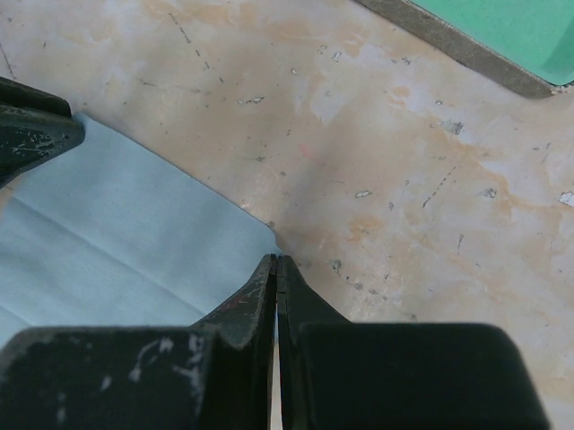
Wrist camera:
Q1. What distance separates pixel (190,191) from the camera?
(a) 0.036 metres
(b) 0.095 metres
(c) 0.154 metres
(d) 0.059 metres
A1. (c)

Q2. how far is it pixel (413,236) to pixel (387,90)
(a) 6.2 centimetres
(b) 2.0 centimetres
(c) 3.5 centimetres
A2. (a)

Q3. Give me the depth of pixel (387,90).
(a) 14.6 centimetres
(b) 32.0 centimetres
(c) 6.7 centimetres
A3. (a)

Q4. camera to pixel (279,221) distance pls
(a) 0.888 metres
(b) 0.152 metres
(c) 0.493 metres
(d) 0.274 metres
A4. (b)

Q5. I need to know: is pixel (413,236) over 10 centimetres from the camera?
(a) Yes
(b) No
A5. (a)

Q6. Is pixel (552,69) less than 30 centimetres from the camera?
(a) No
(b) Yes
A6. (b)

